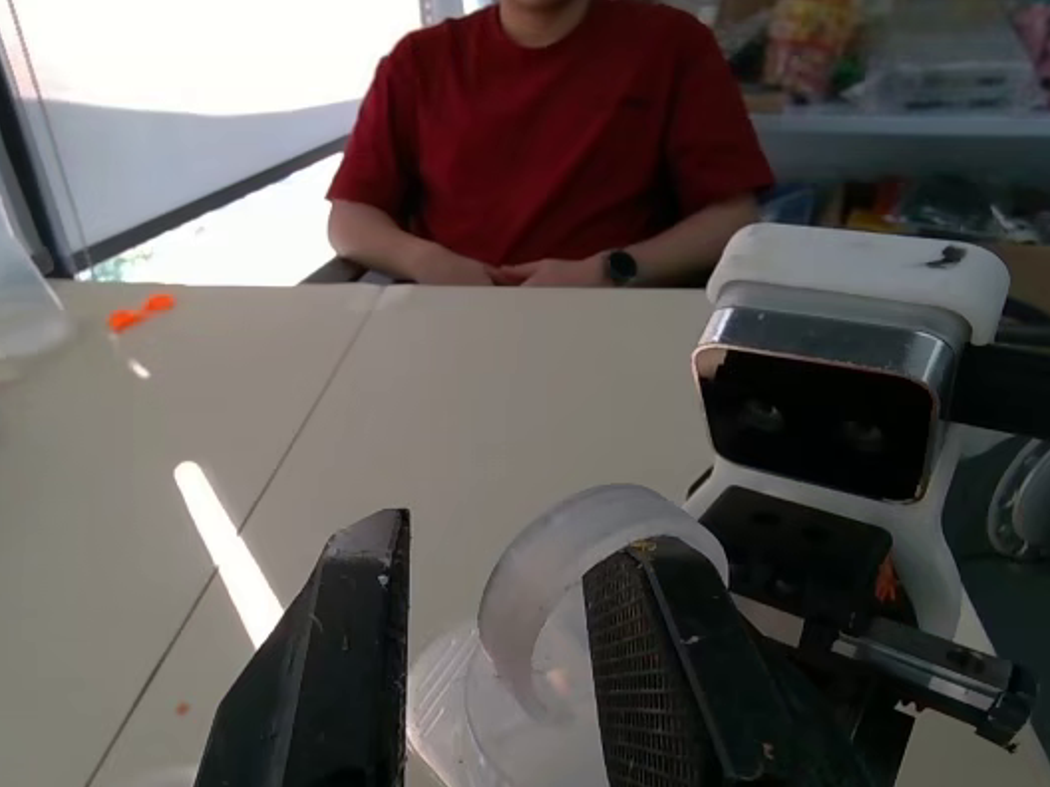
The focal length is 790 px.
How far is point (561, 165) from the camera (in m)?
0.958
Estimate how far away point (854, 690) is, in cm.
15.1
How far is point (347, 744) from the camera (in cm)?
6.1
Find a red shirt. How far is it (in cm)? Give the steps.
Position in the image: (549, 112)
Edge pixels: (344, 153), (743, 110)
Apparent size = sqrt((743 - 344)**2 + (153 - 110)**2) = 401 px
Physical size ~ 52.8 cm
Depth = focal length * physical size / apparent size = 790 * 52.8 / 401 = 104.0 cm
